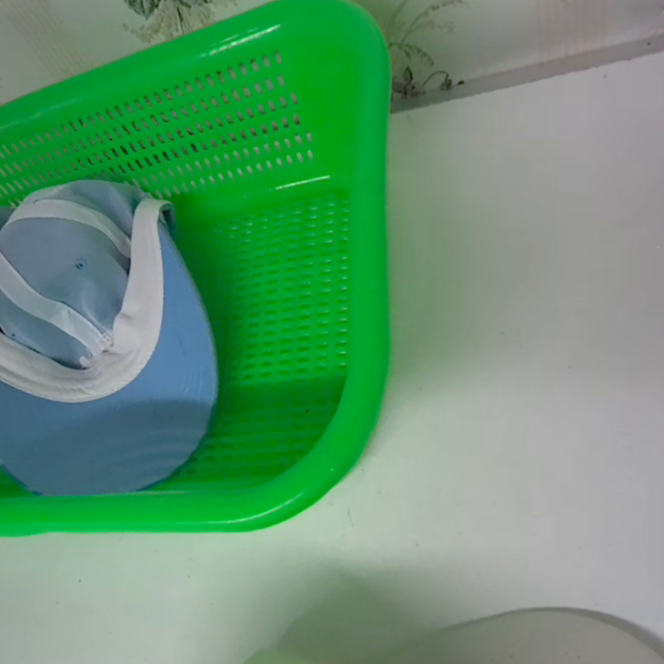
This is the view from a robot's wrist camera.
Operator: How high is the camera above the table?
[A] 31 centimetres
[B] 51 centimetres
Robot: A
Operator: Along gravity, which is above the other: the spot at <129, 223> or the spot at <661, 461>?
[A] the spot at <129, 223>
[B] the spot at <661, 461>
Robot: A
